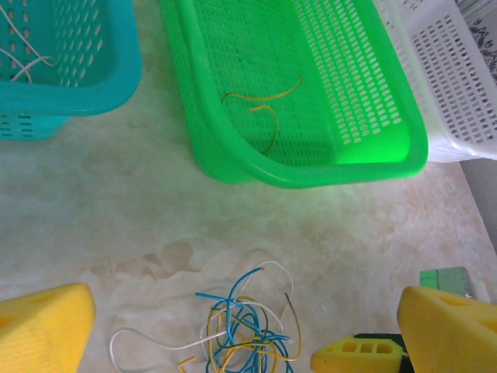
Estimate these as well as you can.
**Which side of centre, left or right, is the only one the part of the teal basket at <90, 36> is present in?**
left

**To get the teal basket at <90, 36> out of the picture by the longest sideways route, do I slide it right or left?**
right

**If the green basket at <349, 126> were nudged away from the picture's centre line, which way would it travel, left or right?**
right

